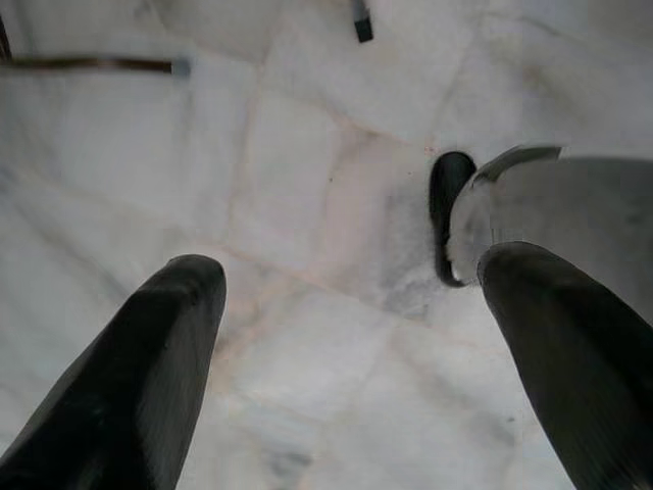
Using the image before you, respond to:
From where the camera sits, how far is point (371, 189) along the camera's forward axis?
0.62 m

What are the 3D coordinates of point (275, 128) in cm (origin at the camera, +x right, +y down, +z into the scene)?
(-8.3, -17.7, 62.6)

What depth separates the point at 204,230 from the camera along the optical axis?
2.208 feet

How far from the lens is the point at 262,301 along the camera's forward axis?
2.229 feet

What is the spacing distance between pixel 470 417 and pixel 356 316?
234 millimetres

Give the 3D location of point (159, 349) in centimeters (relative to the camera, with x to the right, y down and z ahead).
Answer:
(-2.6, 1.6, 6.2)

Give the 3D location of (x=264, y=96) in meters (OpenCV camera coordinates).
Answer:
(-0.099, -0.223, 0.620)

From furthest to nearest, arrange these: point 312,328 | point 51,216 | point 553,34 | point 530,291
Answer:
point 51,216
point 312,328
point 553,34
point 530,291

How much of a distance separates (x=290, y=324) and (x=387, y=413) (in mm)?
211

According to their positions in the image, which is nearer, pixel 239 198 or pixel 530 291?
pixel 530 291

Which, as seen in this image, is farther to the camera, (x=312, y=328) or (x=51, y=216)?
(x=51, y=216)

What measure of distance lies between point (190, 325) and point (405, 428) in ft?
2.18

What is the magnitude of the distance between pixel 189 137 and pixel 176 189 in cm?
8.6

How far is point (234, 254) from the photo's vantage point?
26.39 inches

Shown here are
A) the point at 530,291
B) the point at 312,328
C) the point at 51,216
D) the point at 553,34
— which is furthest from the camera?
the point at 51,216

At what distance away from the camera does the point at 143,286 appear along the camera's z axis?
0.08 meters

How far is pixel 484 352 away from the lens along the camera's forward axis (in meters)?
0.63

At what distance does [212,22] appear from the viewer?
61.4 cm

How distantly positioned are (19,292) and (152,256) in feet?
1.16

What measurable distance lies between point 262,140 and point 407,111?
21.9 centimetres

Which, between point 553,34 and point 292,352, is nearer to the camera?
point 553,34

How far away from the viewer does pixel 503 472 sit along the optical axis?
0.65 metres

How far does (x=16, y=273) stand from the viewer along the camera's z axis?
82.5cm
